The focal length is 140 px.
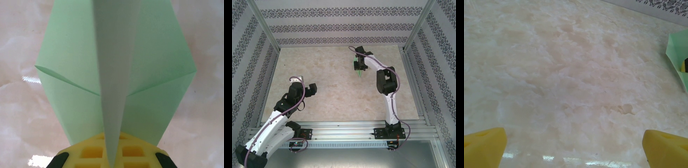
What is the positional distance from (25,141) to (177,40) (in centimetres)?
14.6

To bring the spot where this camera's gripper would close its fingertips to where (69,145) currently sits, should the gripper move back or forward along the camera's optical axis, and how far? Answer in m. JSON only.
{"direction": "forward", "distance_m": 0.023}

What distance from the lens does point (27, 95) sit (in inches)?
4.43

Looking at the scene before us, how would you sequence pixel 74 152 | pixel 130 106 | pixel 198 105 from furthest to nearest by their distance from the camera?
pixel 198 105 → pixel 130 106 → pixel 74 152

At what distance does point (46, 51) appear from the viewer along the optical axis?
10.1cm

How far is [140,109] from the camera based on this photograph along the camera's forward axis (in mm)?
90

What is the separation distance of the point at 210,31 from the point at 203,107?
58 millimetres

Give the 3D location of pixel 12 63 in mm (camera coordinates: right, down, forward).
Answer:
(-81, -18, 110)

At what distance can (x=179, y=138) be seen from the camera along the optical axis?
112 millimetres

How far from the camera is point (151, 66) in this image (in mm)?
90

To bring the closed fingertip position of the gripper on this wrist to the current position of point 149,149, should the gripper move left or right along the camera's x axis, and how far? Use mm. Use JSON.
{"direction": "right", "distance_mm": 17}

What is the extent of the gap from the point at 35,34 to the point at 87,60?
50 millimetres

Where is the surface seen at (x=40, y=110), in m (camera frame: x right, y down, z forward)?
(-0.059, 0.021, 0.114)

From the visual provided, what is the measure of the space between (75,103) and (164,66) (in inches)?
2.53

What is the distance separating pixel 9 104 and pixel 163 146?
133 mm

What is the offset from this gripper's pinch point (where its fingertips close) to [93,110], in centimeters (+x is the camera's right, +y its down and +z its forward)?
(-1.3, -1.9, -0.3)

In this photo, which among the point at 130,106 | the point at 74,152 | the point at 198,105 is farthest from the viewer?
the point at 198,105

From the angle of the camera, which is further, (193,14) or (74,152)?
(193,14)

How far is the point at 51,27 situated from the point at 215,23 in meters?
0.122

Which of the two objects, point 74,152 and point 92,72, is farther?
point 92,72

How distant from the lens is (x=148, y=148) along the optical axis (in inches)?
2.61

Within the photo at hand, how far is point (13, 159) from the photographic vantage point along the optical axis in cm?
12.0

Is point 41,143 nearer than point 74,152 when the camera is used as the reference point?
No

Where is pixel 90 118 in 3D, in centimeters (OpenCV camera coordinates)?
(-1.4, 2.2, 9.1)

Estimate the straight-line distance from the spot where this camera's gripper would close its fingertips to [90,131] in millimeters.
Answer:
16

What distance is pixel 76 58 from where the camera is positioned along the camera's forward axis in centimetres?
9.4

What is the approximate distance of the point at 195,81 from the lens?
0.106 metres
